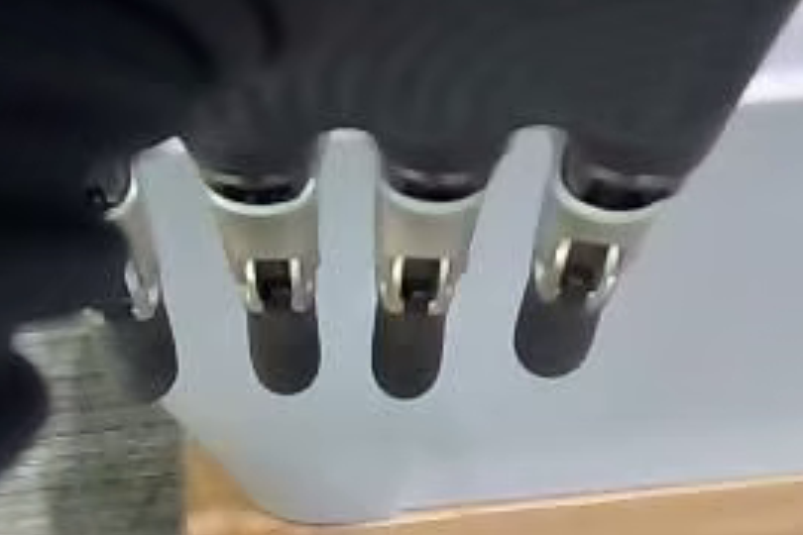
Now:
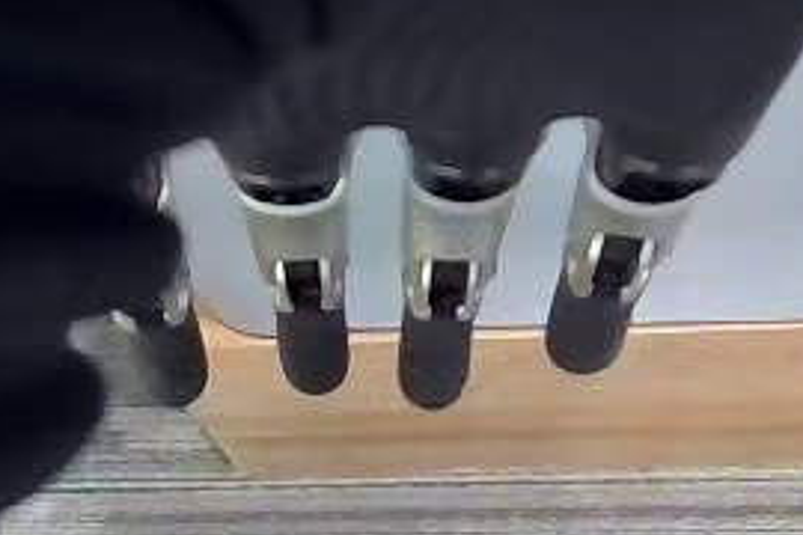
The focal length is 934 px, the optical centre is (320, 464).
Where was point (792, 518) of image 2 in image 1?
out of view
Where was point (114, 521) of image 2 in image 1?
out of view
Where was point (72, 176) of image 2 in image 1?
on the gripper
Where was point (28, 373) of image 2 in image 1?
on the gripper
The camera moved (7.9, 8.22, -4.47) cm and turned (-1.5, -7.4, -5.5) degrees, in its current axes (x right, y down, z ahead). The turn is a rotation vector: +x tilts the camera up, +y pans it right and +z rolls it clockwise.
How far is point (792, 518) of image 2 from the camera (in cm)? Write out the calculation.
Same point in image 1: out of view, so can't triangulate
Estimated depth ≈ 60.3 cm
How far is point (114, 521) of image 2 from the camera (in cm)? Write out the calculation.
Same point in image 1: out of view, so can't triangulate
Estimated depth ≈ 65.1 cm
